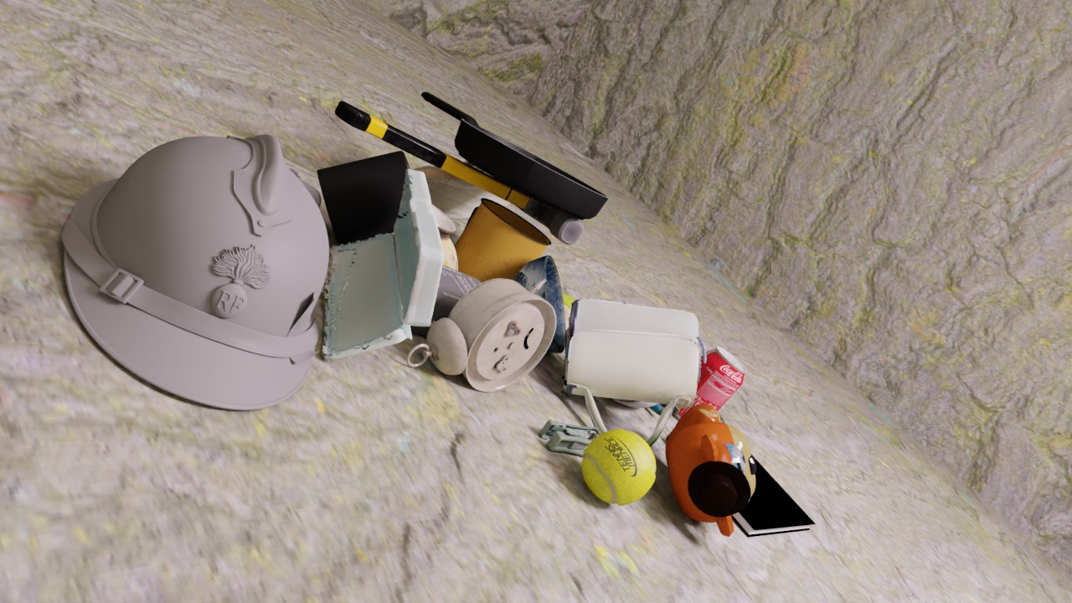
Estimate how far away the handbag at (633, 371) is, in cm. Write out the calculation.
Opposite edges: (649, 307), (649, 443)
Actual size ≈ 14.7 cm
Size in the image = 443 - 307 = 136 px
Focal length ≈ 770 px
Distance from the camera = focal length × actual size / size in the image = 770 × 14.7 / 136 = 83.2 cm
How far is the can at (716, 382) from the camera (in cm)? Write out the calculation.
Opposite edges: (729, 352), (714, 408)
Actual size ≈ 7.9 cm
Size in the image = √((729 - 714)² + (408 - 352)²) = 58 px
Distance from the camera = focal length × actual size / size in the image = 770 × 7.9 / 58 = 104.9 cm
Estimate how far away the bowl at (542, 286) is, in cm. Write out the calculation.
Opposite edges: (524, 264), (564, 349)
Actual size ≈ 10.9 cm
Size in the image = √((564 - 524)² + (349 - 264)²) = 94 px
Distance from the camera = focal length × actual size / size in the image = 770 × 10.9 / 94 = 89.3 cm
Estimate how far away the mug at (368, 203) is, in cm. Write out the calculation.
Opposite edges: (319, 186), (408, 165)
Actual size ≈ 9.2 cm
Size in the image = √((408 - 319)² + (186 - 165)²) = 91 px
Distance from the camera = focal length × actual size / size in the image = 770 × 9.2 / 91 = 77.8 cm
